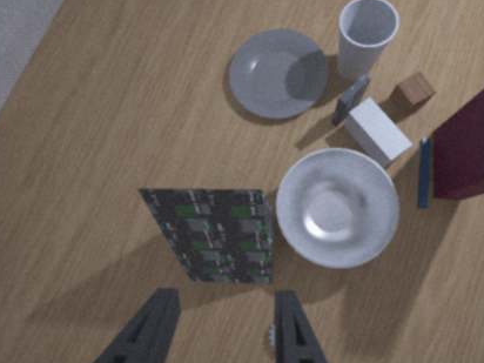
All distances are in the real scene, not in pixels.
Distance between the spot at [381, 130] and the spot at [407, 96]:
0.07 m
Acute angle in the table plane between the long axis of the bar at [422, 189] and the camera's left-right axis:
80°
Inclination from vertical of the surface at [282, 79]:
90°
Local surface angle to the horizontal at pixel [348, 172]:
53°
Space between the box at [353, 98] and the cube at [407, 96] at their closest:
0.05 m
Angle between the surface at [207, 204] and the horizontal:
60°
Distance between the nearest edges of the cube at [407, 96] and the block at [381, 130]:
0.04 m
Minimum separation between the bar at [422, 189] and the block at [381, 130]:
0.03 m
